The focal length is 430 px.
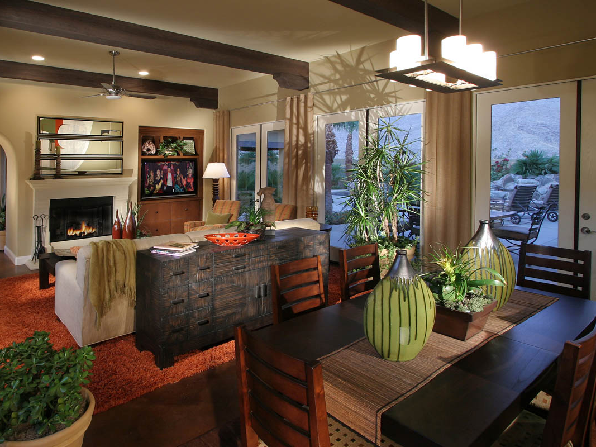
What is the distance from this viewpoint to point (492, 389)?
129cm

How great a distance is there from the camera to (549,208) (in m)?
3.89

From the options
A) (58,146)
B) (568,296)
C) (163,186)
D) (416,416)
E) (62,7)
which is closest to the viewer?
(416,416)

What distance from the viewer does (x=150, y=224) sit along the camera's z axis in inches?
302

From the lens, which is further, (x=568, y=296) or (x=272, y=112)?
(x=272, y=112)

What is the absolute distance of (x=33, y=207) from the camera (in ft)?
20.8

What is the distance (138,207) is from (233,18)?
4142 millimetres

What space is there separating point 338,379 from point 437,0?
11.9ft

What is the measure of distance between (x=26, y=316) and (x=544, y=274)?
165 inches

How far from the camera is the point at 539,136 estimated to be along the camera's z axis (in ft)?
12.8

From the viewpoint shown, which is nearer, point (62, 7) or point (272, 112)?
point (62, 7)

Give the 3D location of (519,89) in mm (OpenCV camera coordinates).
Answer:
(2033, -1232, 3994)

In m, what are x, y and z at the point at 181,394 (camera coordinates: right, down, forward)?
(-0.70, 1.04, 2.59)

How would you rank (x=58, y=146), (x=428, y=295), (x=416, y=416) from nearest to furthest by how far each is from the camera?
(x=416, y=416) < (x=428, y=295) < (x=58, y=146)

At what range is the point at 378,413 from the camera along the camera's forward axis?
1169 mm

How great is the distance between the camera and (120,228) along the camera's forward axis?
15.0 ft

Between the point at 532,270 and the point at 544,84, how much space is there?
6.64ft

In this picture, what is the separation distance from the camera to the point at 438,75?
227 cm

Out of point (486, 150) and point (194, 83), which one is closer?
point (486, 150)

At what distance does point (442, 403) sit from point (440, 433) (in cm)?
15

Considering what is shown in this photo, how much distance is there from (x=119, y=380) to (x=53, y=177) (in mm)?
4885

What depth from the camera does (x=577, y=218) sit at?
3.72m

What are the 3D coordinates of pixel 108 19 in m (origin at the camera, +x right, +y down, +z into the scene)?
(-1.79, -1.92, 4.02)
